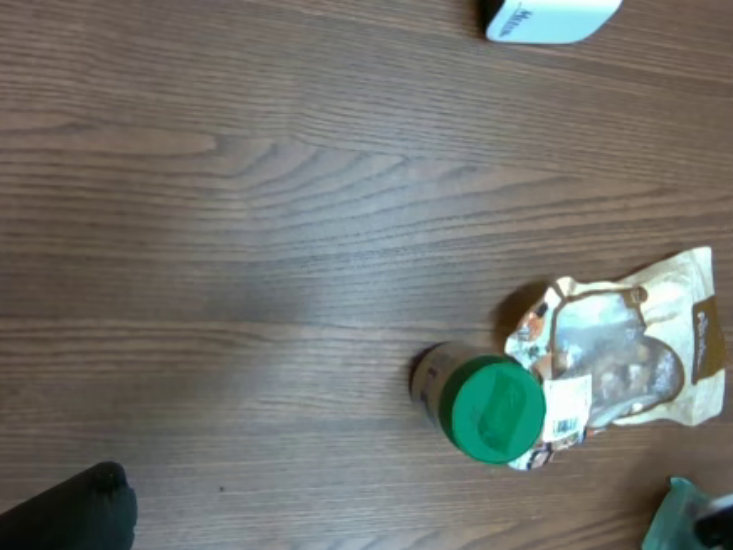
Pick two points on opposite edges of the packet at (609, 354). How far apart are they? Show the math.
Physical size ≈ 12.3 cm
Opposite edges: (594, 282), (625, 422)
Apparent size = √((625 − 594)² + (422 − 282)²) = 143 px
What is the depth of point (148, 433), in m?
0.36
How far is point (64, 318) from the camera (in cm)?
33.9
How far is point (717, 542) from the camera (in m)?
0.42
